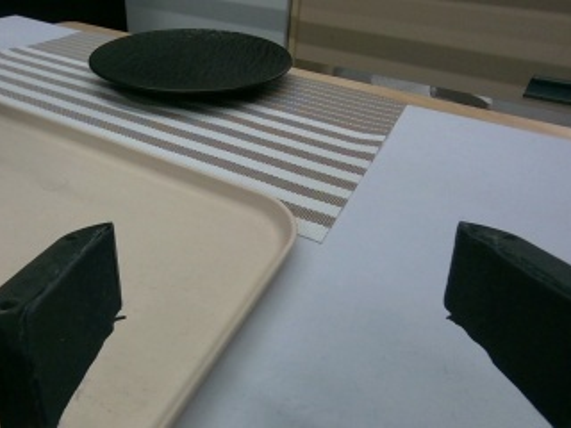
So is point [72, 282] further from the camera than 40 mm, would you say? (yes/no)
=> Yes.
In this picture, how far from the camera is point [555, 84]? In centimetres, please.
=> Roughly 121.5 cm from the viewpoint.
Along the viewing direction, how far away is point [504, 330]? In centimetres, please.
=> It's roughly 8.5 cm from the lens.
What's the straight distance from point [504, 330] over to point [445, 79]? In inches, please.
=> 55.6 in
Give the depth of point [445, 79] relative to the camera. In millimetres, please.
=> Maybe 1329 mm.
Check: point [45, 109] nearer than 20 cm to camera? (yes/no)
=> No.
